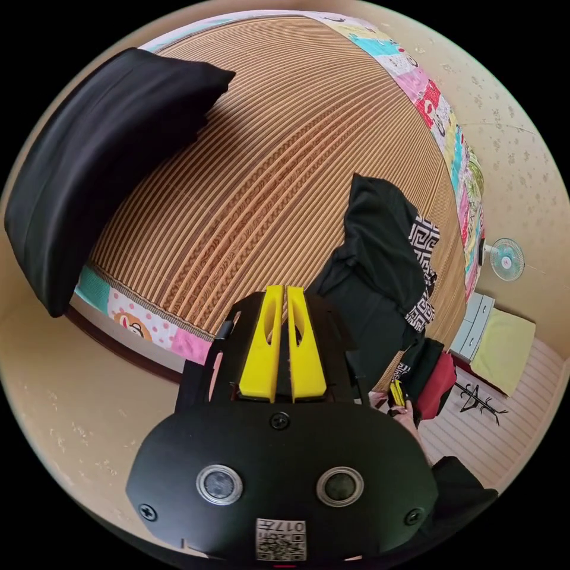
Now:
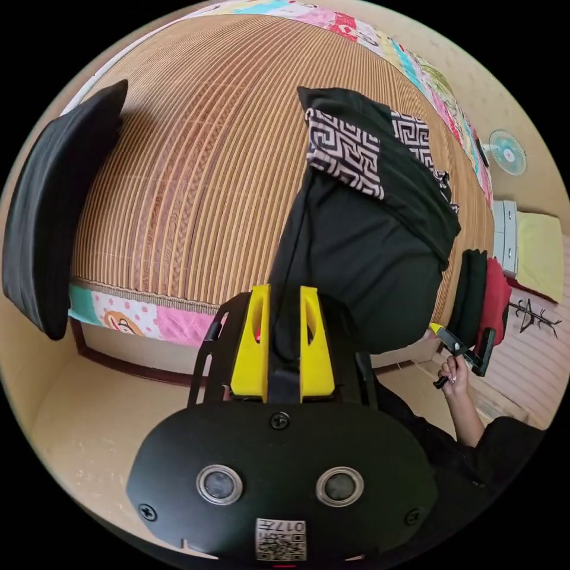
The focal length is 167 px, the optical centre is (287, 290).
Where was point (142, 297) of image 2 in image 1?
[168, 317]
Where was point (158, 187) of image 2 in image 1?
[218, 230]
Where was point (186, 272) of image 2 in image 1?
[217, 313]
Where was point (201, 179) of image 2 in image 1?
[258, 242]
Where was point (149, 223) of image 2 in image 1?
[199, 260]
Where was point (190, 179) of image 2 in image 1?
[250, 237]
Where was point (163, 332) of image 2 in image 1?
[174, 347]
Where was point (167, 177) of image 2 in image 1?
[229, 225]
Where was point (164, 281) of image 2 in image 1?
[194, 312]
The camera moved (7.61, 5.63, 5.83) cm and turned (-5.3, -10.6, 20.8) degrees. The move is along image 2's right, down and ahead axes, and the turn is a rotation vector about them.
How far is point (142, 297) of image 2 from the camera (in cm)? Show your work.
In image 1: (168, 317)
Lens distortion: too large to triangulate
Depth by eye ≈ 16.0 cm
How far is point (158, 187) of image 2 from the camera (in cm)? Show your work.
In image 1: (218, 230)
Lens distortion: too large to triangulate
Depth by eye ≈ 13.6 cm
